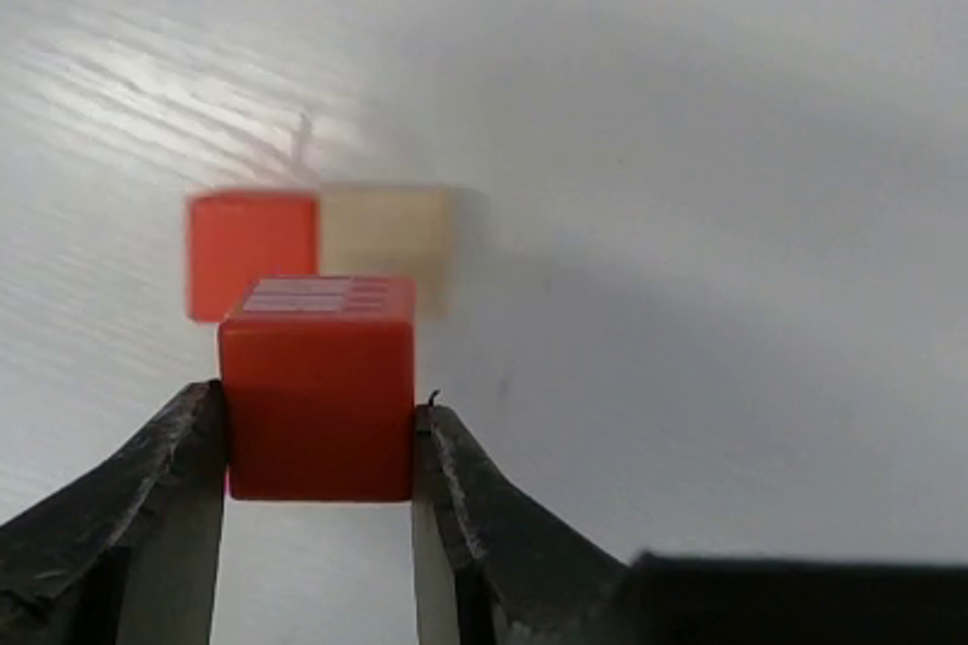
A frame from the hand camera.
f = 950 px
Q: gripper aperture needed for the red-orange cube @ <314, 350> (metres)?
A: 0.028 metres or so.
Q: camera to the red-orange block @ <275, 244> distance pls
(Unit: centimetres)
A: That's 21.4 centimetres.
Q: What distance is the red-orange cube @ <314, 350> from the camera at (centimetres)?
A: Its depth is about 14.2 centimetres.
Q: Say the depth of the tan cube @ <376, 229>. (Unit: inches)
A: The tan cube @ <376, 229> sits about 8.5 inches away.
